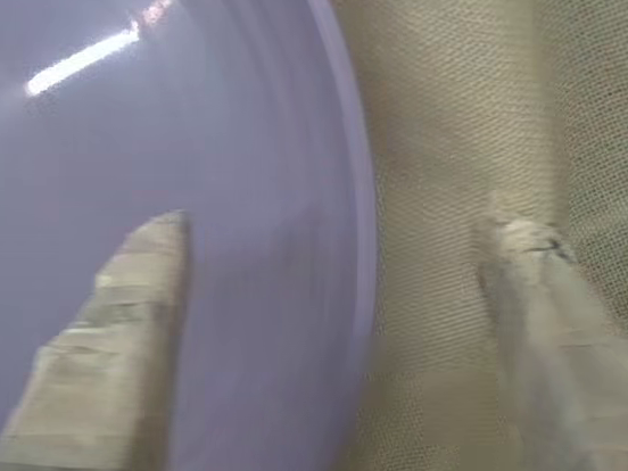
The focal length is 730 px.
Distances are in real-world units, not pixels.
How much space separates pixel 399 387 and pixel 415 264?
22 mm

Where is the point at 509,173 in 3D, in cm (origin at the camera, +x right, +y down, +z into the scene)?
(2.9, -0.9, 11.3)

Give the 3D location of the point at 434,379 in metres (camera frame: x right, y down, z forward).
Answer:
(0.020, 0.025, 0.125)

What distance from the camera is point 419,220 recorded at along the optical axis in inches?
4.75

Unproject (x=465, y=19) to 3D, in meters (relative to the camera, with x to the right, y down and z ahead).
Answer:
(0.023, -0.033, 0.116)

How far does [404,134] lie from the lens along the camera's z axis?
117 mm

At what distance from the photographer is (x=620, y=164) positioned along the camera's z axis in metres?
0.109

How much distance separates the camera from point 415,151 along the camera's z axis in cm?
11.8

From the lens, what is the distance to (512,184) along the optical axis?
0.114m

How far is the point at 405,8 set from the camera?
4.55 inches

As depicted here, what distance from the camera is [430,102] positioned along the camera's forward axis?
11.5cm

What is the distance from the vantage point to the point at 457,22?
0.380ft

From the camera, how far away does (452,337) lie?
12.2 centimetres
